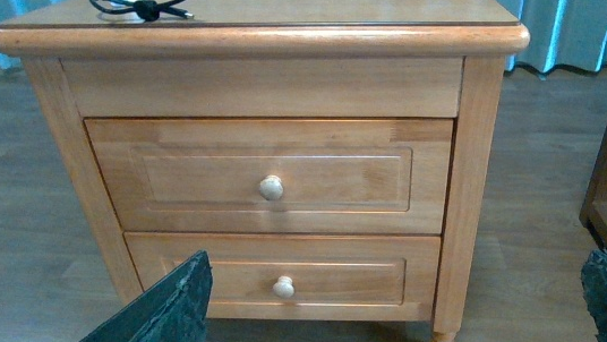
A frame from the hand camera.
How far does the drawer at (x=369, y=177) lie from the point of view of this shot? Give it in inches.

18.6

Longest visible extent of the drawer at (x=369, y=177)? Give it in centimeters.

36.4

